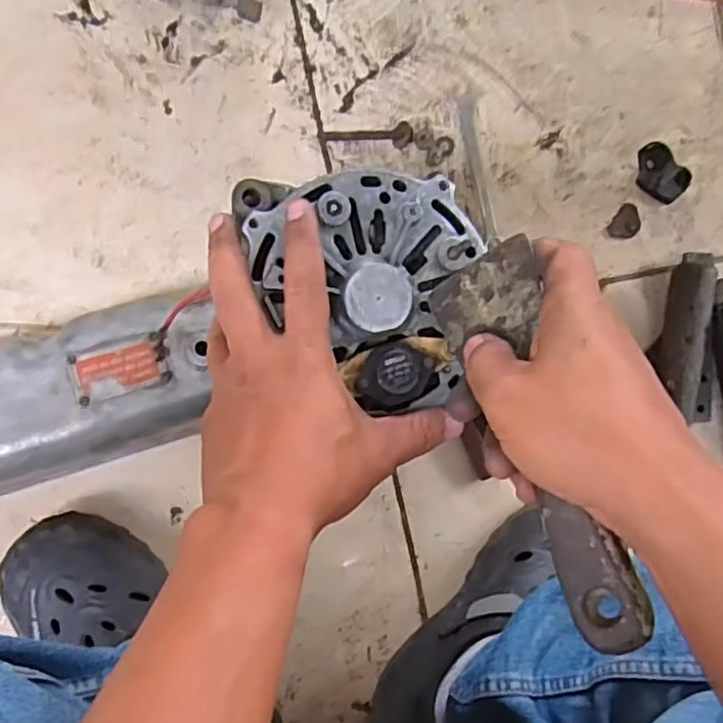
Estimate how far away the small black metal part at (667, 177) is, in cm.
61.0
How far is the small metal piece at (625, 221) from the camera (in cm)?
61.4
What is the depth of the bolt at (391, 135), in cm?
56.4
